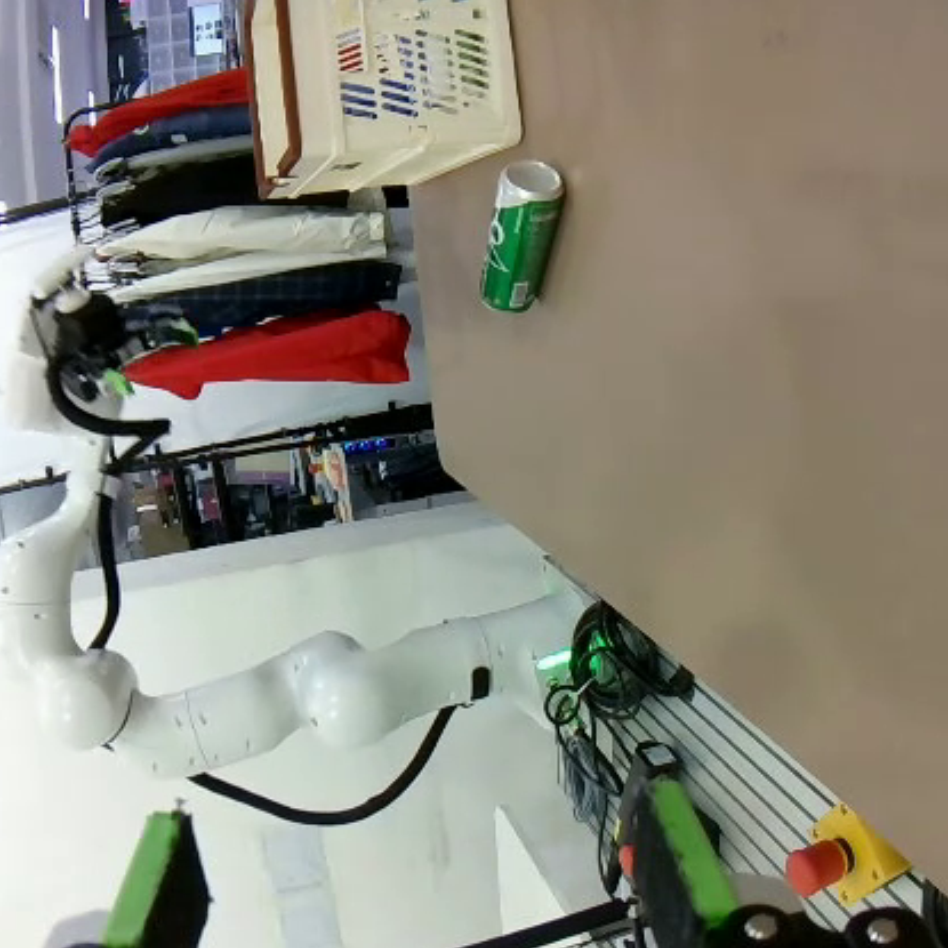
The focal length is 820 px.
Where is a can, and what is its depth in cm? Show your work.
Location: (517, 231)
Endpoints: (488, 230), (554, 242)
Apparent size = sqrt((554 - 488)^2 + (242 - 230)^2) = 67 px
Actual size: about 5.5 cm
Distance = focal length * actual size / apparent size = 820 * 5.5 / 67 = 67.3 cm
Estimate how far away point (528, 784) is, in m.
2.554
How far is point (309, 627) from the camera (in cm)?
217.5
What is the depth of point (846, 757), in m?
0.417
